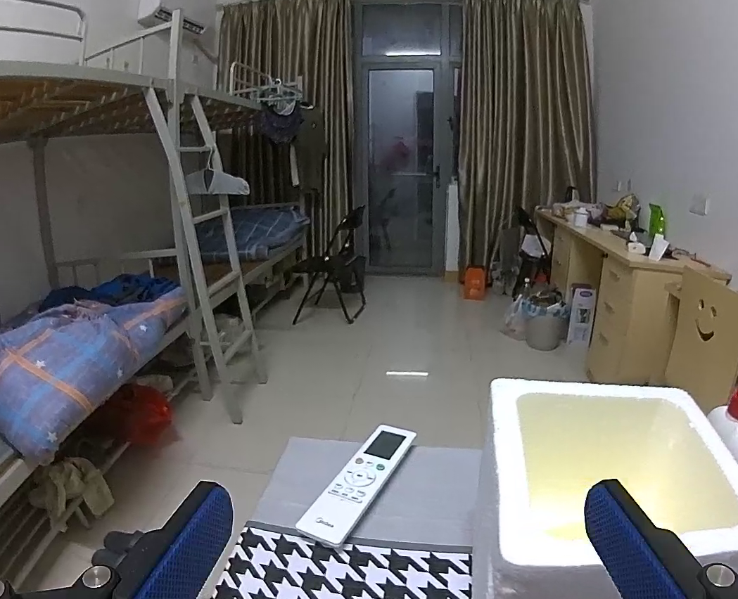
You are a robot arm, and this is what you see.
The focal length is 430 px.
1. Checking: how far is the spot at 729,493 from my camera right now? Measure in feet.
Looks like 0.6 ft.
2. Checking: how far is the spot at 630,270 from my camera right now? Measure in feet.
Looks like 5.2 ft.
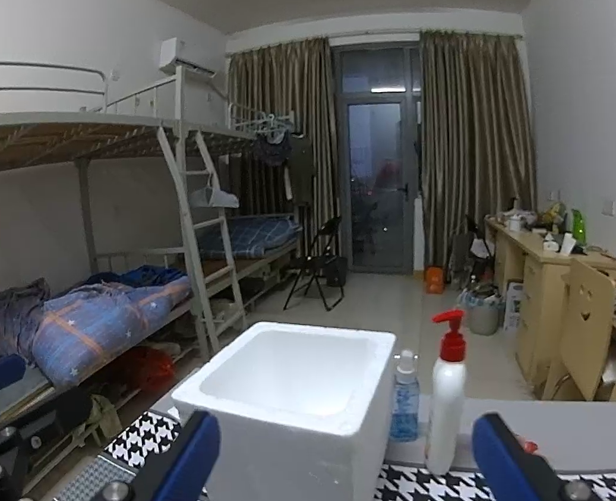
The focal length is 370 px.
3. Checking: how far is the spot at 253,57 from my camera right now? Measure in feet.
Looks like 12.8 ft.
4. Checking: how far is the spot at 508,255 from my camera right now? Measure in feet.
Looks like 7.7 ft.
